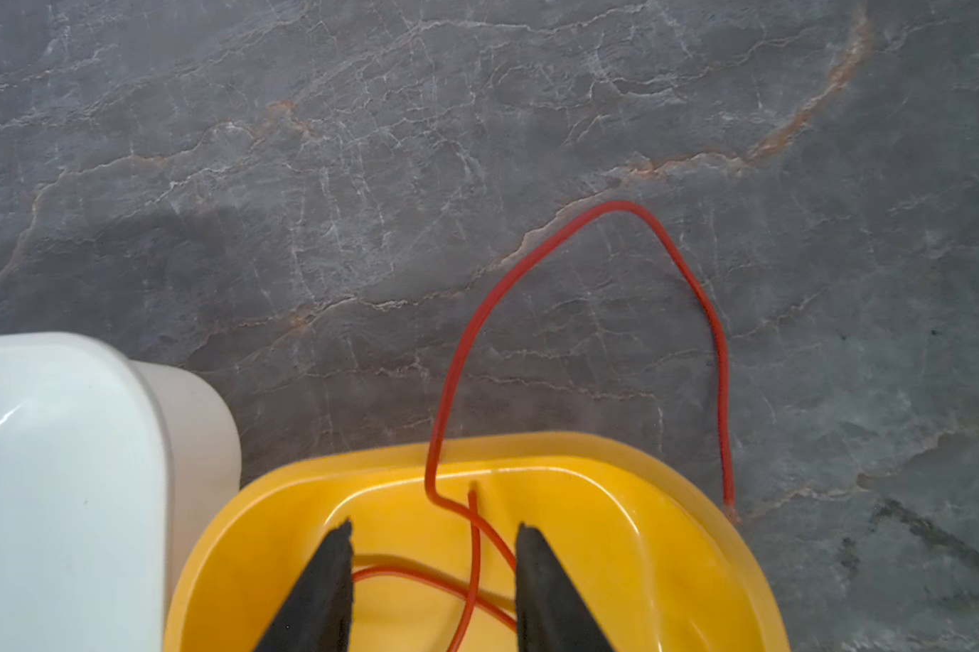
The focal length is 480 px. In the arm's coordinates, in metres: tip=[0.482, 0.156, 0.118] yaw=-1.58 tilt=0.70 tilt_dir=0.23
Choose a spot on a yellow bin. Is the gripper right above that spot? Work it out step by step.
Yellow bin: at (659, 563)
Spot straight below the gripper: (474, 476)
Offset right in the picture: about 0.064 m
Offset up in the picture: about -0.024 m
Picture right, in the arm's axes = (cos(yaw), sin(yaw)) = (cos(-1.58), sin(-1.58)) = (-0.009, -1.000)
Picture up, in the arm's axes = (-sin(yaw), cos(yaw)) = (1.000, -0.009)
Move = offset right * picture right + offset up * picture up = 0.064 * (-0.009, -1.000) + (-0.024) * (1.000, -0.009) = (-0.025, -0.064) m
Target = tip + move = (0.482, 0.156) + (-0.025, -0.064) = (0.457, 0.092) m
Length of the move = sqrt((-0.025)^2 + (-0.064)^2) = 0.069 m
Lined up (within 0.02 m)? 0.069 >= 0.02, so no
